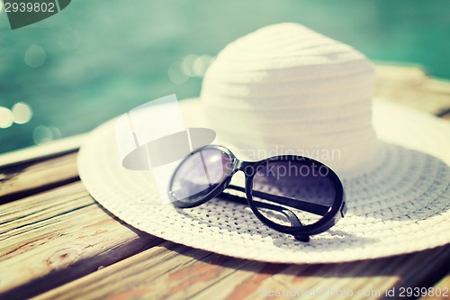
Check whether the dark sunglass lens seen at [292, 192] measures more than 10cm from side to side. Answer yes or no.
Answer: No
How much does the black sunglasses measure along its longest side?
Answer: About 14.6cm
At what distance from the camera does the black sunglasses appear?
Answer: About 44.5cm
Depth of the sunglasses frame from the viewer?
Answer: About 40.4cm
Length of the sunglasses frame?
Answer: About 13.1cm
